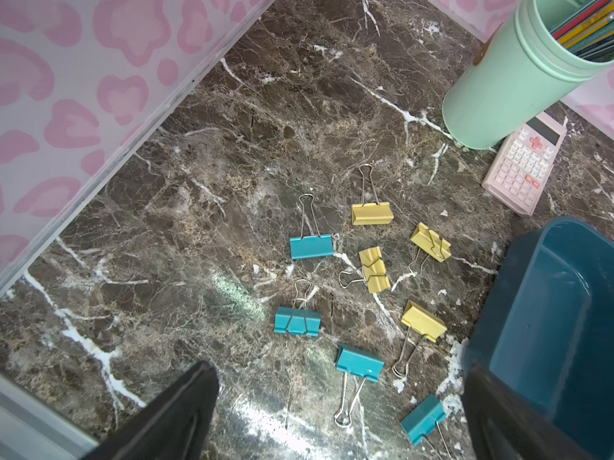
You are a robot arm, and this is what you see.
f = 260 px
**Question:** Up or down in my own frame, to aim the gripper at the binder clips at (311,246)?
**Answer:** down

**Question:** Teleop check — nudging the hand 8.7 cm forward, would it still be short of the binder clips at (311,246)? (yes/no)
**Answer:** yes

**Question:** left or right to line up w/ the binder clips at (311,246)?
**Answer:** left

